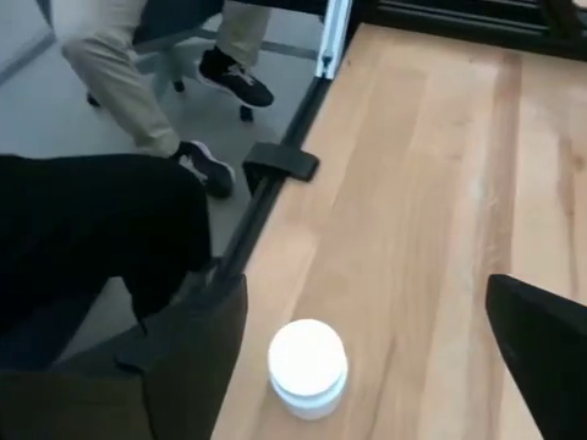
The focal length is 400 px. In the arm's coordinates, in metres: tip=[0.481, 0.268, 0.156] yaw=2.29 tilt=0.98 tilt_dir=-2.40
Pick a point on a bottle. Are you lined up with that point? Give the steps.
Bottle: pixel (306, 364)
Going straight down, the gripper lands at: (351, 402)
Offset right in the image ≈ -0.022 m
Offset up in the image ≈ 0.002 m
Image right, in the arm's axes = (cos(yaw), sin(yaw)) = (cos(2.29), sin(2.29)) = (-0.659, 0.752)
Image up, in the arm's axes = (-sin(yaw), cos(yaw)) = (-0.752, -0.659)
Move = offset right · image right + offset up · image up = -0.022 · (-0.659, 0.752) + 0.002 · (-0.752, -0.659) = (0.013, -0.018) m
Goal = tip + move = (0.481, 0.268) + (0.013, -0.018) = (0.494, 0.250) m
Distance to move = √(0.013² + (-0.018)²) = 0.022 m
Lined up (within 0.02 m)? 0.022 ≥ 0.02, so no
